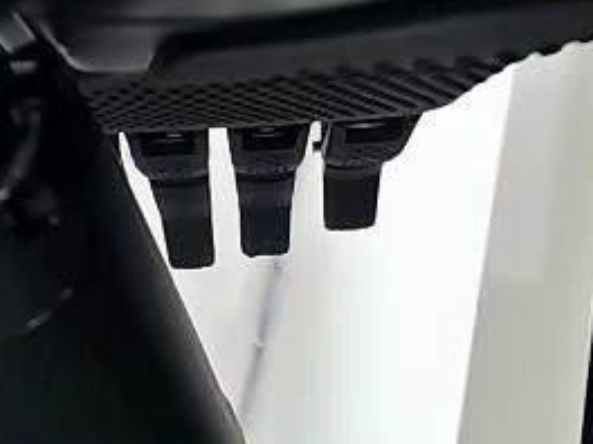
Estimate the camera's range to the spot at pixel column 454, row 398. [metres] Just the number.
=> 0.211
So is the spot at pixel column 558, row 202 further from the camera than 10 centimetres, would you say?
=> yes
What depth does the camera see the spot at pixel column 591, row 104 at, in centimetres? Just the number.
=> 25.1
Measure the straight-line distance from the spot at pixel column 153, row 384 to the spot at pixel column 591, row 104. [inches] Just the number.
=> 8.8
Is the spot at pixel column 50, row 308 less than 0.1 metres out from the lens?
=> yes
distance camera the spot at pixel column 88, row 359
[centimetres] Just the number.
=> 5.9
